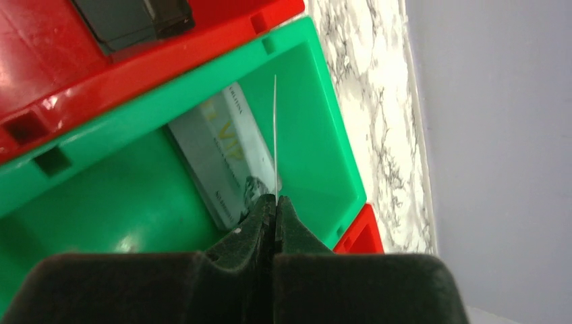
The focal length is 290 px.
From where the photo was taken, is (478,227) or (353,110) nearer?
(353,110)

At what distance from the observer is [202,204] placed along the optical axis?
0.637ft

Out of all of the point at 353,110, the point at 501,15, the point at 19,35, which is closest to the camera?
the point at 19,35

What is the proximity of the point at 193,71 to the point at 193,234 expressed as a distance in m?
0.120

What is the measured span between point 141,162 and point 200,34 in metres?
0.091

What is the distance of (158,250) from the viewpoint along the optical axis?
0.575 feet

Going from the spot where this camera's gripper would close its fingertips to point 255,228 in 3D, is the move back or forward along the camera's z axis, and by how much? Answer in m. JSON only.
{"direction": "back", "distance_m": 0.053}

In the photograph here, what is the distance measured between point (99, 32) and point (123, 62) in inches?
3.06

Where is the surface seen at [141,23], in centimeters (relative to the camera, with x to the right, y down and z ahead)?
(-7.9, -7.6, 15.6)

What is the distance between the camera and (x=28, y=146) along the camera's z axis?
0.242ft

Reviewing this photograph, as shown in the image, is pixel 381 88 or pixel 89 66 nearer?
pixel 89 66

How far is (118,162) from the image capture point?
0.514ft

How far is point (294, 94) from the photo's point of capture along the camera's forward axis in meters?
0.169

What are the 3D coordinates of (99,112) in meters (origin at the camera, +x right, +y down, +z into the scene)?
(-0.055, -0.015, 0.085)

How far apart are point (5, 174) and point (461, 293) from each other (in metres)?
0.714

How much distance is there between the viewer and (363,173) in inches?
13.45

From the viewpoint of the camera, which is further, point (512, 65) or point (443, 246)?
point (443, 246)

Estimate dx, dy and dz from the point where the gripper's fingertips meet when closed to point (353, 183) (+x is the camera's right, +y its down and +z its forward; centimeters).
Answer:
(4.6, -0.6, 3.3)

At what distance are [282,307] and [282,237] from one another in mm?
58

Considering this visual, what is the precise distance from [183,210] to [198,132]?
0.168ft

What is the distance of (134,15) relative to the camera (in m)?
0.154

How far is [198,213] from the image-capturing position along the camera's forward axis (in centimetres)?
19.3

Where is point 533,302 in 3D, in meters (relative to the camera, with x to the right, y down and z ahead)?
(0.419, 0.237, 0.493)

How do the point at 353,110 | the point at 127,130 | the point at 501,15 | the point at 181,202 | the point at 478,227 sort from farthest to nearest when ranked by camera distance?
the point at 478,227 → the point at 501,15 → the point at 353,110 → the point at 181,202 → the point at 127,130

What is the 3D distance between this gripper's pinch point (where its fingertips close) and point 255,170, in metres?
0.062

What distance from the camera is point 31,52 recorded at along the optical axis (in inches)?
5.07

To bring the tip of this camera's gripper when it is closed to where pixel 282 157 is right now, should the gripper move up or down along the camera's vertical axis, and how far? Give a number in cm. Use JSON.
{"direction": "up", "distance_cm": 2.3}
